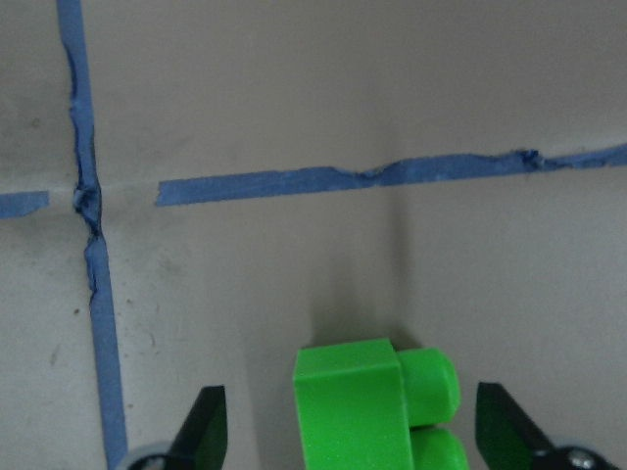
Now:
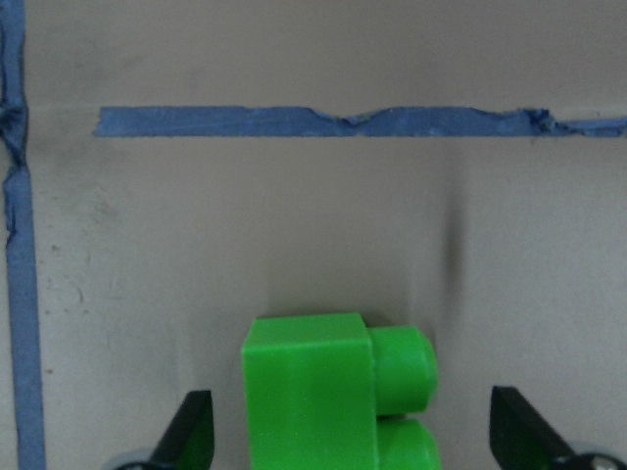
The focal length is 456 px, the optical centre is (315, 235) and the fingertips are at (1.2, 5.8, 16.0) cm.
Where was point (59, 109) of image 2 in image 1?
[125, 186]
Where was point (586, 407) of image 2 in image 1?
[597, 408]
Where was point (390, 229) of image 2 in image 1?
[409, 263]
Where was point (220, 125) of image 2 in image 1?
[259, 188]
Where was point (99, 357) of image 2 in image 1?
[171, 391]
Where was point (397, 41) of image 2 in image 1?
[401, 104]
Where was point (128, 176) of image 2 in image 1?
[186, 237]
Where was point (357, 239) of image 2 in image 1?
[381, 274]
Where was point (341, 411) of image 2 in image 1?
[379, 425]
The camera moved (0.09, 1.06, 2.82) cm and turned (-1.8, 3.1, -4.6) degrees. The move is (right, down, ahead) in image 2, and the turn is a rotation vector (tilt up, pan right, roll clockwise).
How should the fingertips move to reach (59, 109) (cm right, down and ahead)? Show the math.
Same point in image 1: (125, 186)
Lens distortion: small
With the camera's turn undone = (125, 186) rotated by (1.8, -3.1, 4.6) degrees = (100, 154)
Shift in y = 154 - 109 = 45 px
Pixels from centre = 154 - 235 = -81 px
Depth = (focal length * move down - pixels from centre * move ahead) / shift = (456 * 1.06 - (-81) * 2.82) / 45 = (483.36 - (-228.42)) / 45 = 711.78 / 45 = 15.8 cm
Right of the camera = (x - centre x) * depth / focal length = (59 - 315) * 15.8 / 456 = -8.9 cm
Down from the camera = (y - centre y) * depth / focal length = (109 - 235) * 15.8 / 456 = -4.4 cm
From the fingertips = (right, down, depth) - fingertips = (-8.9, -4.4, 15.8) - (1.2, 5.8, 16.0) = (-10.1, -10.2, -0.2) cm
Between the fingers? no
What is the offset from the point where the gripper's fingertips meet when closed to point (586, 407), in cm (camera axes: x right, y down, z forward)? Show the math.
Same point in image 1: (597, 408)
Lens distortion: small
With the camera's turn undone = (597, 408) rotated by (1.8, -3.1, 4.6) degrees = (548, 407)
Shift in x = 548 - 586 = -38 px
Pixels from centre = 548 - 315 = 233 px
Depth = (focal length * move right - pixels from centre * move ahead) / shift = (456 * 0.09 - 233 * 2.82) / (-38) = (41.04 - 657.06) / (-38) = -616.02 / (-38) = 16.2 cm
Right of the camera = (x - centre x) * depth / focal length = (586 - 315) * 16.2 / 456 = 9.6 cm
Down from the camera = (y - centre y) * depth / focal length = (407 - 235) * 16.2 / 456 = 6.1 cm
From the fingertips = (right, down, depth) - fingertips = (9.6, 6.1, 16.2) - (1.2, 5.8, 16.0) = (8.4, 0.3, 0.2) cm
Between the fingers? no
